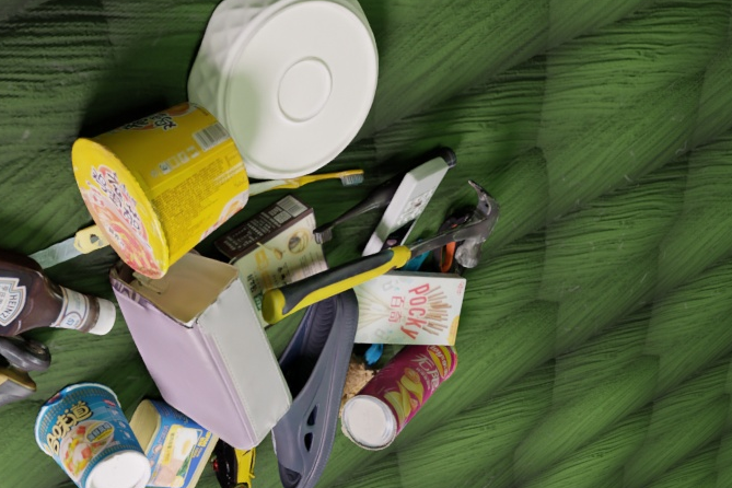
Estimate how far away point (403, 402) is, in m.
1.180
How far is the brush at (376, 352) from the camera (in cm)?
124.0
